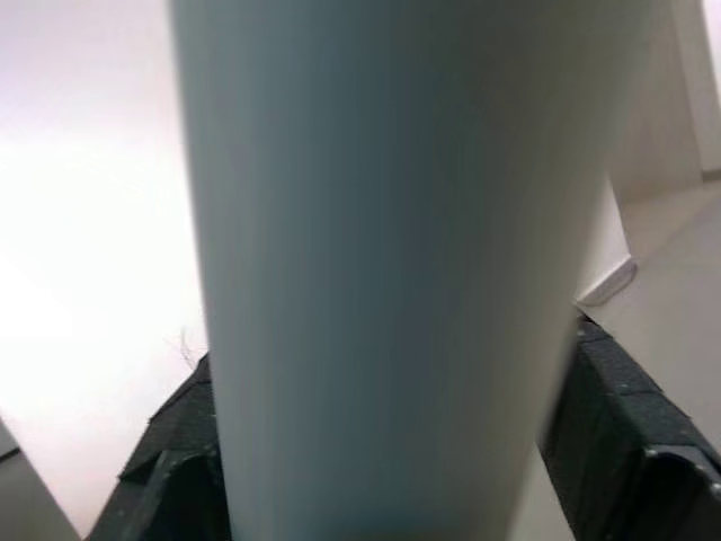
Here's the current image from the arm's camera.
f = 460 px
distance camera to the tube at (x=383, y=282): 5 cm
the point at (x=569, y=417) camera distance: 7 cm
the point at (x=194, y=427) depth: 6 cm
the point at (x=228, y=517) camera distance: 7 cm
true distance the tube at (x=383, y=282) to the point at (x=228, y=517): 4 cm
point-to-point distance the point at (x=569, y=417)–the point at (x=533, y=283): 3 cm
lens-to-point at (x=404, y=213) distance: 5 cm
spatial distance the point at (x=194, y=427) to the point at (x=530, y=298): 5 cm
